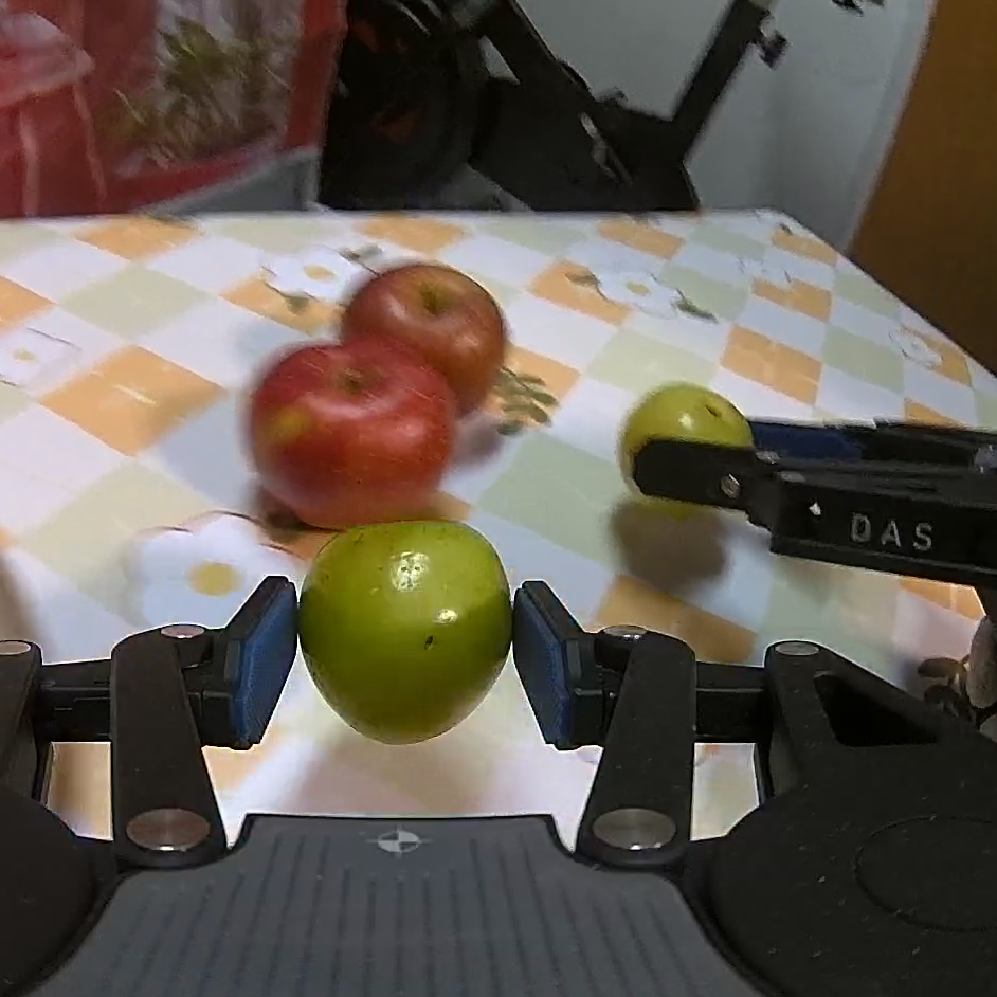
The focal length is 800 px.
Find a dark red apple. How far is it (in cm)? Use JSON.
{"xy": [354, 427], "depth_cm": 22.6}
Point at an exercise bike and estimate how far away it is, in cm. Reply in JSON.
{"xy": [418, 107], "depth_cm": 130.5}
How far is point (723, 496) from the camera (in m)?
0.21
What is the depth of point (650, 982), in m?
0.04
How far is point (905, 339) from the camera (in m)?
0.44
